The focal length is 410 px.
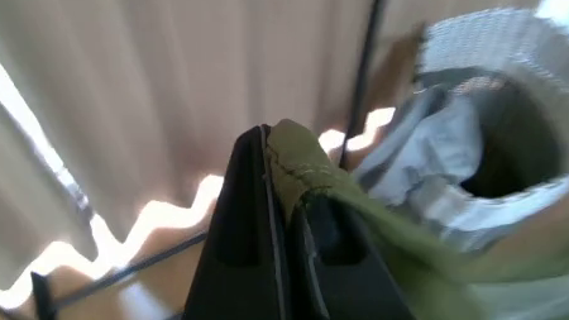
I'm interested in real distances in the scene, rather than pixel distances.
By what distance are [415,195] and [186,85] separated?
0.498m

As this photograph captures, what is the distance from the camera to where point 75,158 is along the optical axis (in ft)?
2.556

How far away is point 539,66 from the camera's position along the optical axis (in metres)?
0.960

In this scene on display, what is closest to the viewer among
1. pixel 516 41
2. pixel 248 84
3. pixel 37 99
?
pixel 37 99

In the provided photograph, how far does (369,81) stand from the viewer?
3.560 feet

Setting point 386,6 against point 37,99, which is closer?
point 37,99

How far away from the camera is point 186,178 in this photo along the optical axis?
1.026 m

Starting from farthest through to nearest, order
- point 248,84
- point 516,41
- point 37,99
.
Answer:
point 516,41 > point 248,84 > point 37,99

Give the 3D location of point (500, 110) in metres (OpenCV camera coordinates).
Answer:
(0.530, -0.123, 1.078)

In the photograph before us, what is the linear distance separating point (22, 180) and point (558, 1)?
58.07 inches

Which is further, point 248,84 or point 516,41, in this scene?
point 516,41

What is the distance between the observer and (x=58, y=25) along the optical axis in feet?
2.029

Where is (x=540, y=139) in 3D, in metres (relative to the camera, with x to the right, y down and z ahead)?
(0.560, -0.045, 0.965)

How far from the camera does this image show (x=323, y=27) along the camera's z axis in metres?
0.887

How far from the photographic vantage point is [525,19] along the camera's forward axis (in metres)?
0.959

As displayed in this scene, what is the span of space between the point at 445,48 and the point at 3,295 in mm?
1188

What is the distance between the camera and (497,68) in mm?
1040

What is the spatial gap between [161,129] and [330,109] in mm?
477

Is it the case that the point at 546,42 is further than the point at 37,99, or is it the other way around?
the point at 546,42

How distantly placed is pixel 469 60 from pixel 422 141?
464 mm

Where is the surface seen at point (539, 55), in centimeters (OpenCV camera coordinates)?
(55.4, -23.0, 95.8)

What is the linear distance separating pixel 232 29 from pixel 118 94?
24.4 cm

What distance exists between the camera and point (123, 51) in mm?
674
